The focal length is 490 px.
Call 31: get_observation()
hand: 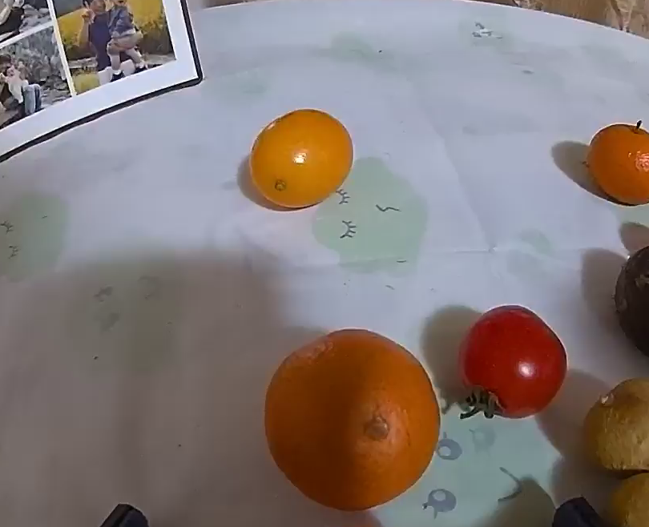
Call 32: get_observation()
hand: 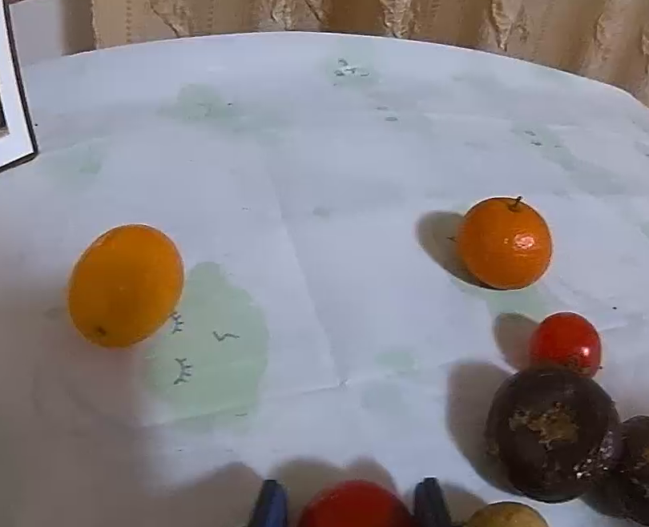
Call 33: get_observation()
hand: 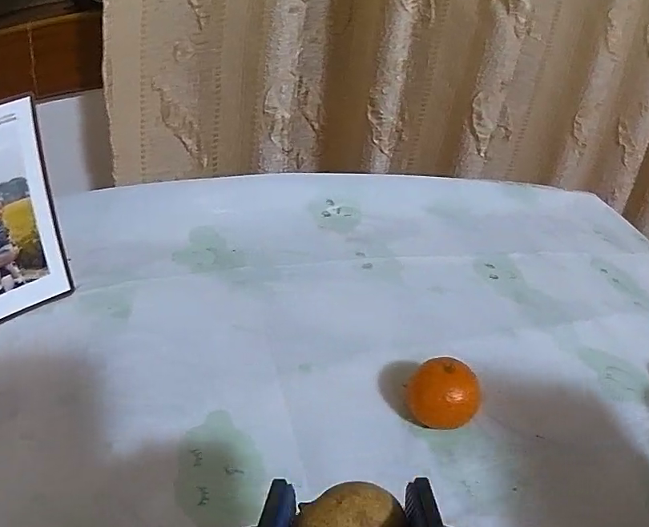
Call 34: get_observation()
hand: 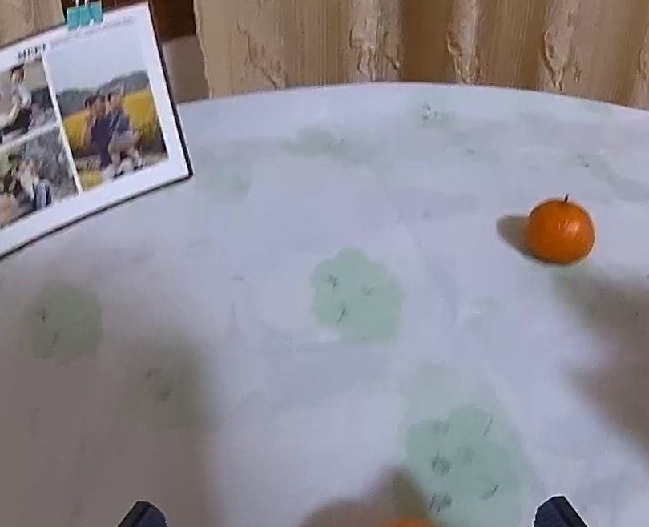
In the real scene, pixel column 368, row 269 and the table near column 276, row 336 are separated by 0.06 m, point to point.
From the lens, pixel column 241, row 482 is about 0.16 m away.
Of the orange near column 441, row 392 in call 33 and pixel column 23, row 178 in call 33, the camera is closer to the orange near column 441, row 392 in call 33.
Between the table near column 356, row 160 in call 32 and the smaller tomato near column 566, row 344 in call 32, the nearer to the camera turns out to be the smaller tomato.
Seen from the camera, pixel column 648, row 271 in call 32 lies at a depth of 0.22 m.
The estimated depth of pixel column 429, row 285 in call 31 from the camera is 0.16 m.
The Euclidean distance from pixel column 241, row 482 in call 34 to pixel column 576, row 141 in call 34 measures 0.41 m.
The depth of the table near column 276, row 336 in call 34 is 0.22 m.
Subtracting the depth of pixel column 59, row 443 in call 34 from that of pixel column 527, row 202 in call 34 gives 0.14 m.
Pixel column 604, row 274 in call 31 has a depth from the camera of 0.16 m.
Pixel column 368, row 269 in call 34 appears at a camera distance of 0.25 m.
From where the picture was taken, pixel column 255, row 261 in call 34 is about 0.26 m away.
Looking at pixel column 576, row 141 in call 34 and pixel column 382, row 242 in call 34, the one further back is pixel column 576, row 141 in call 34.
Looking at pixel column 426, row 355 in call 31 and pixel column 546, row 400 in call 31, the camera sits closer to pixel column 546, row 400 in call 31.
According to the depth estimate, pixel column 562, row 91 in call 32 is 0.41 m from the camera.
